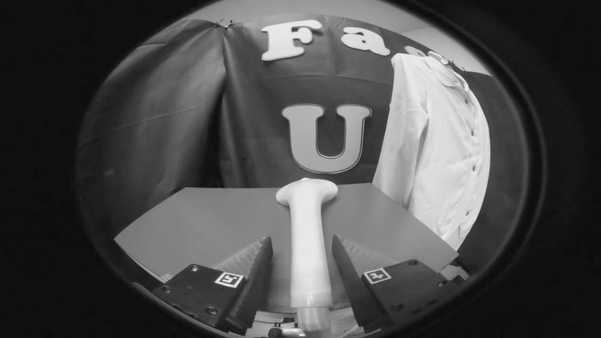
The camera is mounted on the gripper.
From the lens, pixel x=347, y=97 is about 0.449 metres away.
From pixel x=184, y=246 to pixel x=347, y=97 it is 0.605 metres.
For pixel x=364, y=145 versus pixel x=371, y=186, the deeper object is pixel x=364, y=145.
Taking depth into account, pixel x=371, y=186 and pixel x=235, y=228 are 0.303 metres apart.
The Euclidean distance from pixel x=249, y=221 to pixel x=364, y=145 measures 0.457 metres.
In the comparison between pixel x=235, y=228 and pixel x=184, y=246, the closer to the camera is pixel x=184, y=246.
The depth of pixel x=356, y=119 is 0.457 metres.
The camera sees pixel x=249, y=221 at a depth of 0.219 metres.
